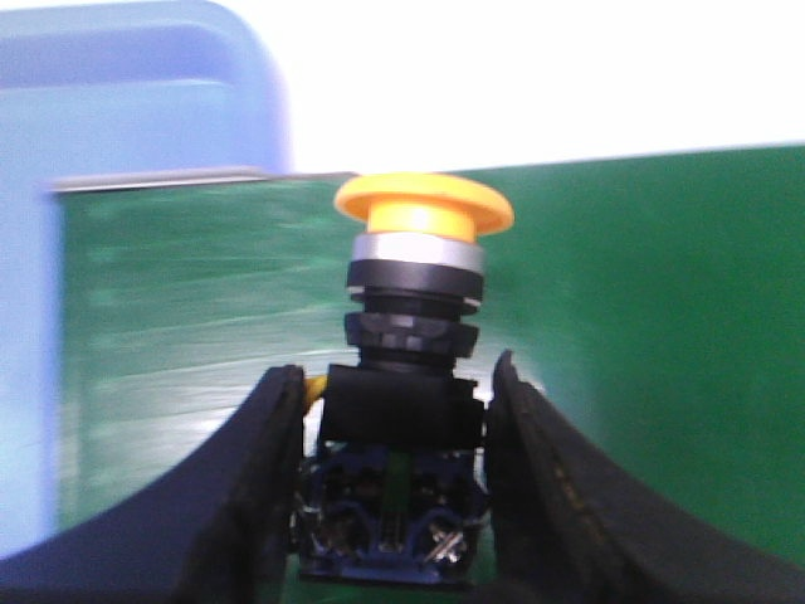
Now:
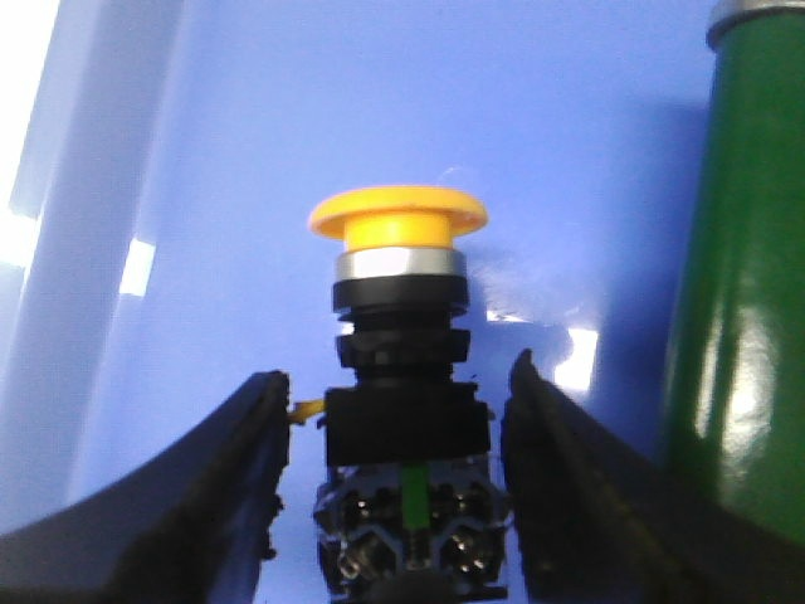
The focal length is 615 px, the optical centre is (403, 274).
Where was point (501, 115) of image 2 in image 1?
[27, 264]
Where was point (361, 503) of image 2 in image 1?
moved
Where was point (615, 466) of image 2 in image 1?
on the gripper
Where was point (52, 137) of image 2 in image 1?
out of view
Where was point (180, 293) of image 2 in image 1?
out of view
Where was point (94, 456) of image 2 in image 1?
out of view
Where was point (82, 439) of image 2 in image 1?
out of view
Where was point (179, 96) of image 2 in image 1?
out of view
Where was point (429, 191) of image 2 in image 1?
moved
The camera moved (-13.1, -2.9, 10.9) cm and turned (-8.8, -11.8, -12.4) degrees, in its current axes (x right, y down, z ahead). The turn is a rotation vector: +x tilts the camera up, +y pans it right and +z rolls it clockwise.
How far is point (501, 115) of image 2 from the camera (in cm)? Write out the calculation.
In image 1: (27, 264)
Lens distortion: small
With the camera's turn undone = (27, 264) rotated by (8.8, 11.8, 12.4) degrees = (196, 112)
Disparity in x = 196 − 501 = -305 px
Pixels from centre = 196 − 403 = -207 px
Depth = (focal length × move right − pixels from centre × move ahead) / disparity = (615 × (-13.1) − (-207) × 10.9) / (-305) = (-8056.5 − (-2256.3)) / (-305) = -5800.2 / (-305) = 19.0 cm
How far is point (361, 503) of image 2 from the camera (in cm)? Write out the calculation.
In image 1: it moved, so can't triangulate
Depth by eye ≈ 11.2 cm
